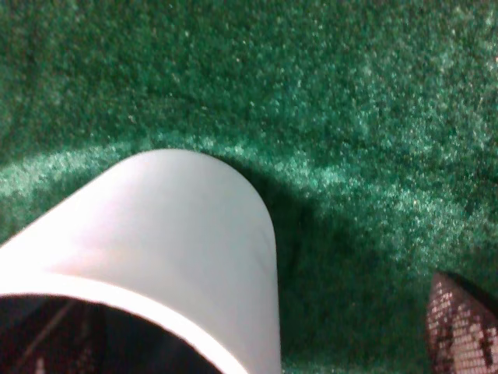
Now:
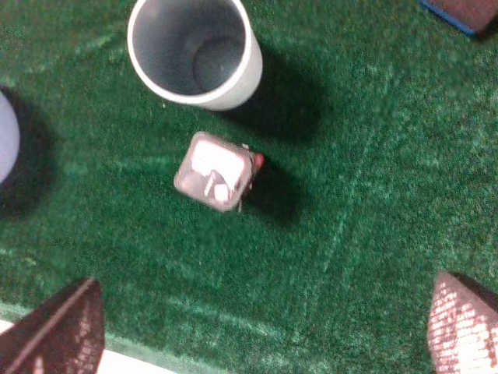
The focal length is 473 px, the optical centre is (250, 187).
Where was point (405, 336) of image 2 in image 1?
out of view
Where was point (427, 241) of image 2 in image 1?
out of view
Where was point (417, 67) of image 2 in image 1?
out of view
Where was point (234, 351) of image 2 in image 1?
out of view
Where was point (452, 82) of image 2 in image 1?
out of view
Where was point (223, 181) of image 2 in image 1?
out of view
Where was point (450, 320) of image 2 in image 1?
on the gripper
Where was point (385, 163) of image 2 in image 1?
out of view
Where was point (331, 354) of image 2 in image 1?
out of view
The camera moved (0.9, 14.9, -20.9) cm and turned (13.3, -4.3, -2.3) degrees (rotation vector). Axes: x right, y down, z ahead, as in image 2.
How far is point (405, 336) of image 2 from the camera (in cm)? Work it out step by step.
Match in image 1: out of view, so can't triangulate
Depth by eye ≈ 37.9 cm
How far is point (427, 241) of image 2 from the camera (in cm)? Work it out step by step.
Match in image 1: out of view, so can't triangulate
Depth by eye ≈ 37.2 cm
